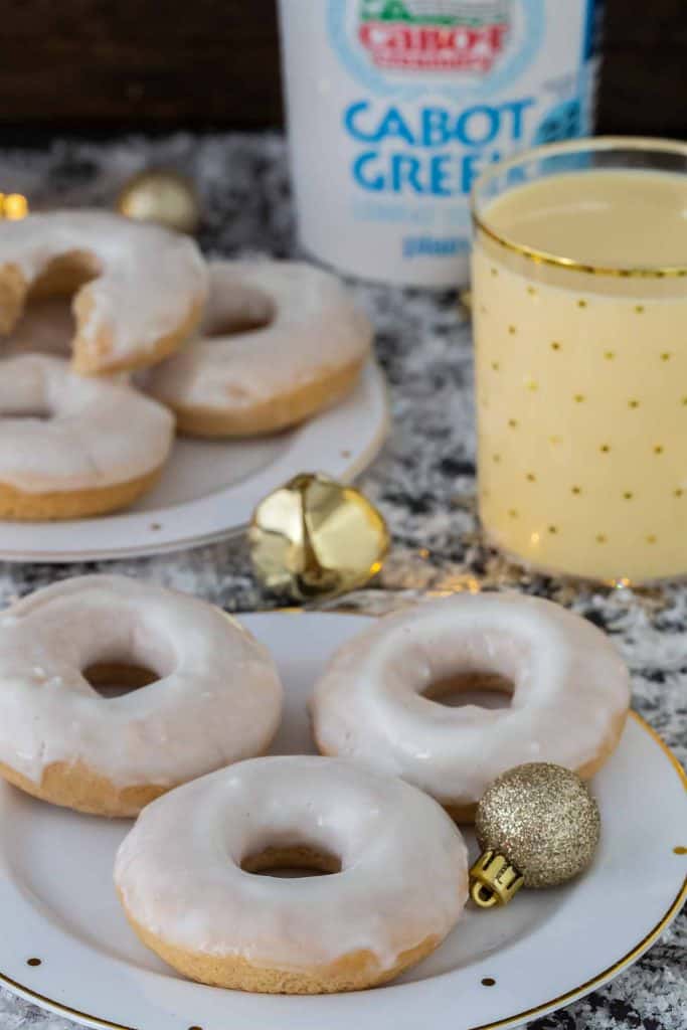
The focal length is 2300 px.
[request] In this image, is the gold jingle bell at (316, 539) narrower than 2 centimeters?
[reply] nope
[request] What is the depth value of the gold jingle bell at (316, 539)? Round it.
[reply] 62 centimeters
